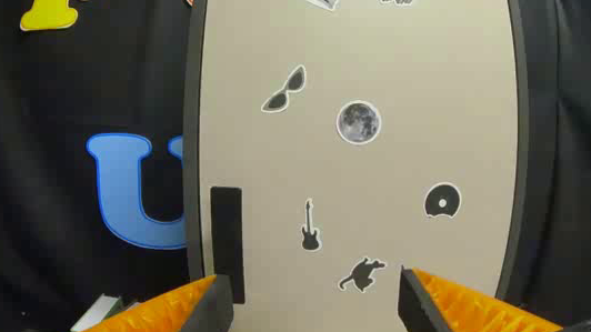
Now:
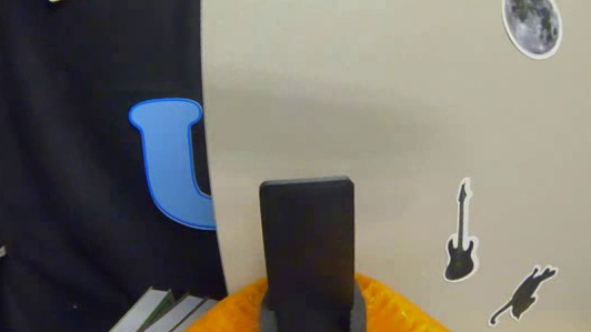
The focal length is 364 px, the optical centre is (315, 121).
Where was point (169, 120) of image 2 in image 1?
[122, 152]
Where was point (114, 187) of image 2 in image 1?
[68, 202]
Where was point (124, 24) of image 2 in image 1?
[87, 64]
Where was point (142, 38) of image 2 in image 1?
[101, 78]
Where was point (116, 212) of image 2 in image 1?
[68, 223]
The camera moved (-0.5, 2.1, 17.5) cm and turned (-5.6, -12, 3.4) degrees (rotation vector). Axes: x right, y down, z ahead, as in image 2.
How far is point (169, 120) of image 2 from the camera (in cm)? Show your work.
In image 1: (122, 152)
Lens distortion: too large to triangulate
Depth ≈ 64.0 cm
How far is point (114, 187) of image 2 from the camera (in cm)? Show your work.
In image 1: (68, 202)
Lens distortion: too large to triangulate
Depth ≈ 65.7 cm
